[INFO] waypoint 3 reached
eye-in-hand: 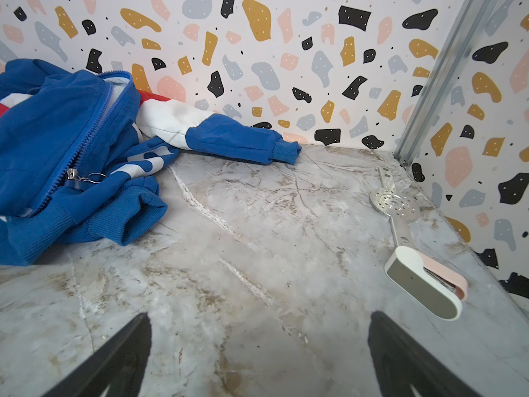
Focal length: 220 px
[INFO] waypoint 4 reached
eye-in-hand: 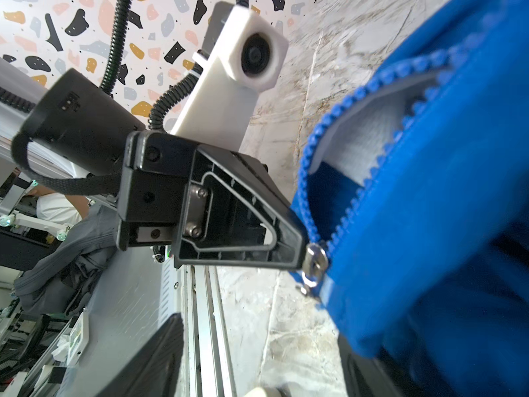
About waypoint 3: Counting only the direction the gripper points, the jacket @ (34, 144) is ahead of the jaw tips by seventeen centimetres.
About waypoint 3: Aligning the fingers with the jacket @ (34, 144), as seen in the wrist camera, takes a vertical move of three centimetres up.
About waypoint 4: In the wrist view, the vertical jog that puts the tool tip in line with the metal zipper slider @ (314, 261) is three centimetres up.
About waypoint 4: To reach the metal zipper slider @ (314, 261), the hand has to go right.
